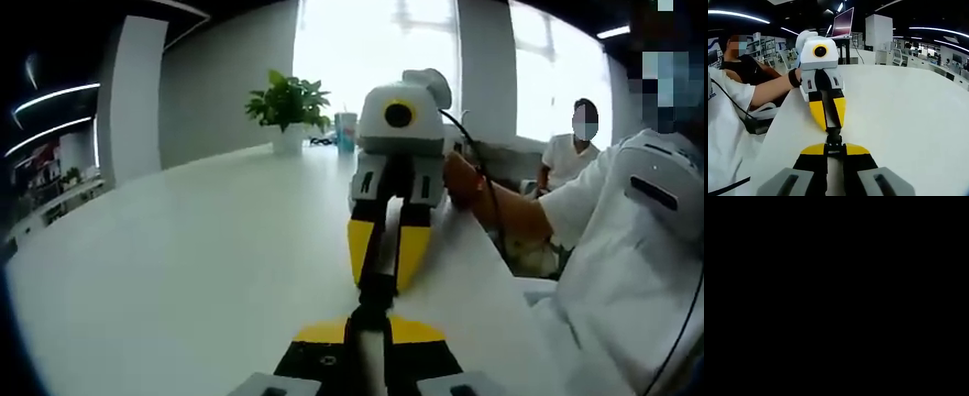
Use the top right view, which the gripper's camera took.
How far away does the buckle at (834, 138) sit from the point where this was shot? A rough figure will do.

It's roughly 13 centimeters from the lens.

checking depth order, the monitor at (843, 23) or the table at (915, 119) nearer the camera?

That would be the table.

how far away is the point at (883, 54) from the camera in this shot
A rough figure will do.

I'd estimate 409 centimeters.

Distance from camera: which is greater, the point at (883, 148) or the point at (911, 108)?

The farther one is the point at (911, 108).

